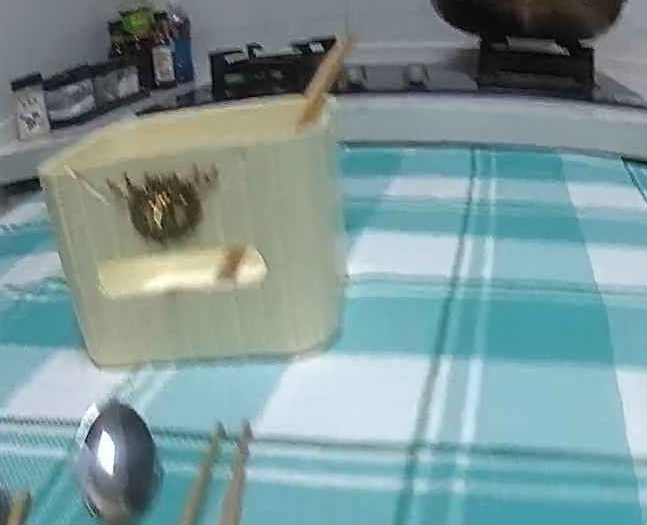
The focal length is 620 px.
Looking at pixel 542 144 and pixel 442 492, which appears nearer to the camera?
pixel 442 492

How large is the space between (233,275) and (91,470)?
12.5 cm

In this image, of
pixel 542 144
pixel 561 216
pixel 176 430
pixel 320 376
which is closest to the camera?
pixel 176 430

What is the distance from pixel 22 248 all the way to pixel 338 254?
0.416 metres

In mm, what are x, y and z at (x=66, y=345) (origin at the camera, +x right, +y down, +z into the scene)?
(-178, 47, 396)

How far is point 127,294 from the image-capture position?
0.336 meters

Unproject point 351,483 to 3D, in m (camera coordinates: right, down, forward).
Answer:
(0.011, 0.093, 0.248)

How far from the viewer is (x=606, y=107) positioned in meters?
0.742

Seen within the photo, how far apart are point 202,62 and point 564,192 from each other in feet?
3.396

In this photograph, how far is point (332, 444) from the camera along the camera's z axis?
273 millimetres

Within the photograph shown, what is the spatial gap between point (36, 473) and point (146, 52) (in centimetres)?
113.8

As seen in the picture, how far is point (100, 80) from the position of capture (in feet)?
3.474

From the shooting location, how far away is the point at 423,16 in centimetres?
123.5

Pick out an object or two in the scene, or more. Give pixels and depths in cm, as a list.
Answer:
- lidded wok (521, 3): 82.2 cm
- spoon (117, 472): 24.7 cm

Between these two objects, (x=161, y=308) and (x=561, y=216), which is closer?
(x=161, y=308)

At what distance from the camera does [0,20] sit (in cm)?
91.0

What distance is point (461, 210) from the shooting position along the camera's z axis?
1.784 ft

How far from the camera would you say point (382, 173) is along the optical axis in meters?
0.670
